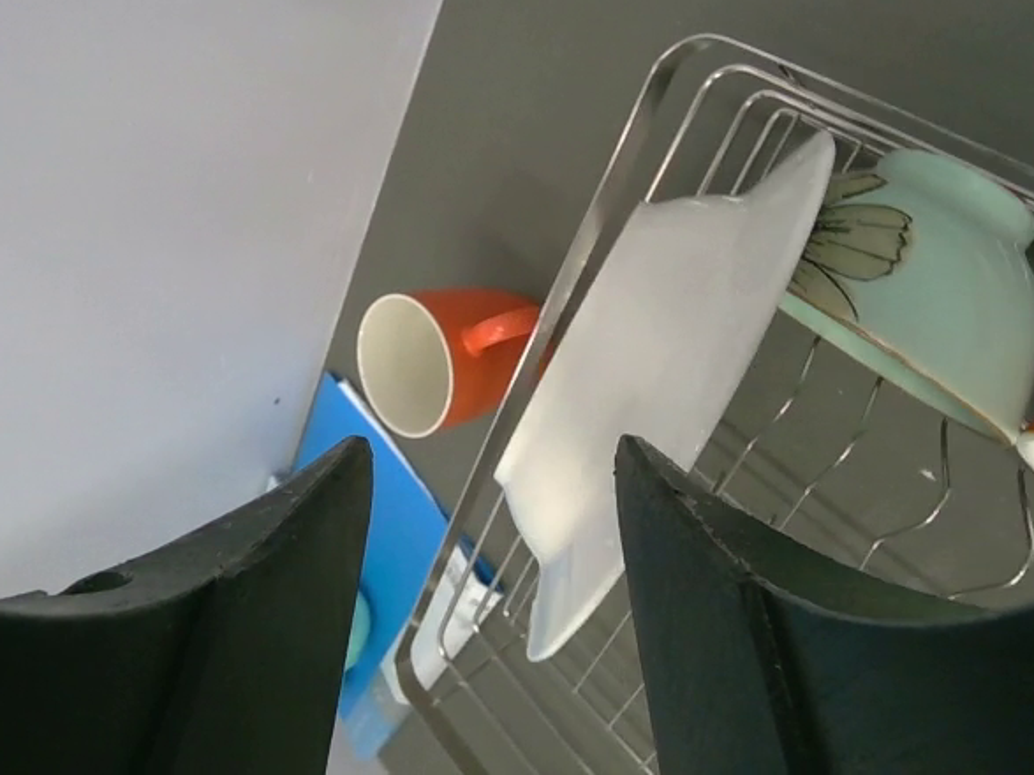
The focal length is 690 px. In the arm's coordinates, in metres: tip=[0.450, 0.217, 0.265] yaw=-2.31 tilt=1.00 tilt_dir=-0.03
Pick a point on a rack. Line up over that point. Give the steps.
Rack: pixel (617, 196)
Spot straight below the gripper: (869, 338)
Offset right in the picture ≈ -0.134 m
Offset up in the picture ≈ 0.066 m
Picture right, in the arm's axes = (cos(yaw), sin(yaw)) = (cos(-2.31), sin(-2.31)) = (-0.674, -0.739)
Picture up, in the arm's axes = (-sin(yaw), cos(yaw)) = (0.739, -0.674)
Move = offset right * picture right + offset up * picture up = -0.134 * (-0.674, -0.739) + 0.066 * (0.739, -0.674) = (0.139, 0.055) m
Target = tip + move = (0.450, 0.217) + (0.139, 0.055) = (0.589, 0.272) m
Length of the move = sqrt(0.139^2 + 0.055^2) = 0.149 m
Lined up before the move (within 0.02 m)? 0.149 >= 0.02, so no
